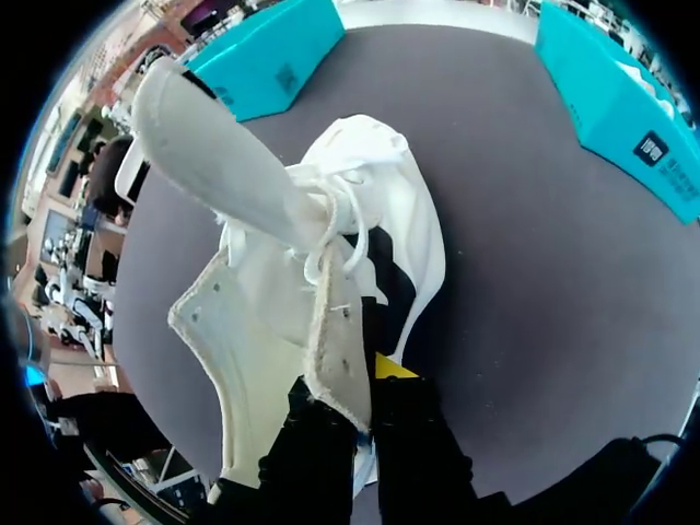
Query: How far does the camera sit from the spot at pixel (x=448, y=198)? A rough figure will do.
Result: 19 centimeters
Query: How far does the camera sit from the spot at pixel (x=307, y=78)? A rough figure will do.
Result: 27 centimeters
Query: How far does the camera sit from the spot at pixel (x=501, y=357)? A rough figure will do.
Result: 16 centimeters
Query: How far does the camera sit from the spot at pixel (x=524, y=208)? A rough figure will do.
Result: 17 centimeters
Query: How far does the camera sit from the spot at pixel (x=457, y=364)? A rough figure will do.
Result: 17 centimeters
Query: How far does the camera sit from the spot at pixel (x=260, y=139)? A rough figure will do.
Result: 27 centimeters
